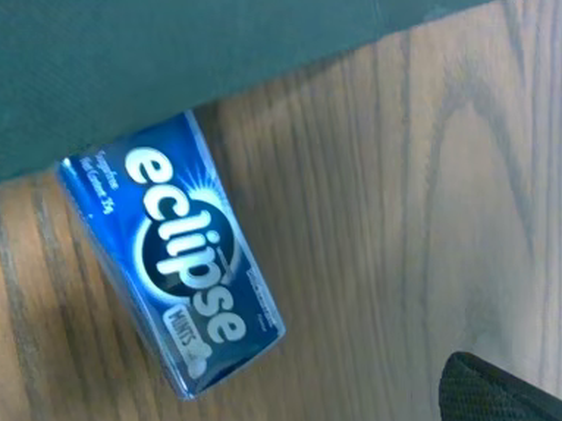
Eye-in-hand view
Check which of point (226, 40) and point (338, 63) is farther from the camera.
The farther one is point (338, 63).
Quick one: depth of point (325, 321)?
About 19.2 cm.
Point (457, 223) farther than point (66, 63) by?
Looks like 15.8 cm.
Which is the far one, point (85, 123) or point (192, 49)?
That would be point (192, 49).
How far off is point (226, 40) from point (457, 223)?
My estimate is 15.8 cm.
